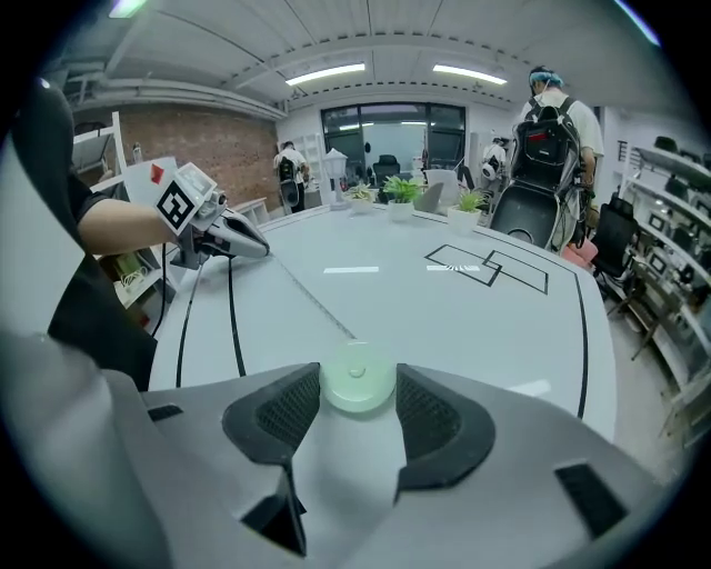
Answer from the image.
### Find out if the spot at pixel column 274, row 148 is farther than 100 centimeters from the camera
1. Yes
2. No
1.

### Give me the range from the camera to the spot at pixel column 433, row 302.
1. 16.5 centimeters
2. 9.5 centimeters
1.

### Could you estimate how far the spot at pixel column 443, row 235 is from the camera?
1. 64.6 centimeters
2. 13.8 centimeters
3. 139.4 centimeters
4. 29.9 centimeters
4.

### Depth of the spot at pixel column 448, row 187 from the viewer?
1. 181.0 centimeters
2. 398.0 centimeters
1.

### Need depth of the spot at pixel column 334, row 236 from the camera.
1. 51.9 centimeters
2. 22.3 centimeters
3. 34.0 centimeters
3.

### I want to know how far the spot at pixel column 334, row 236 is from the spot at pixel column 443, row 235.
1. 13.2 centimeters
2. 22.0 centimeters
2.

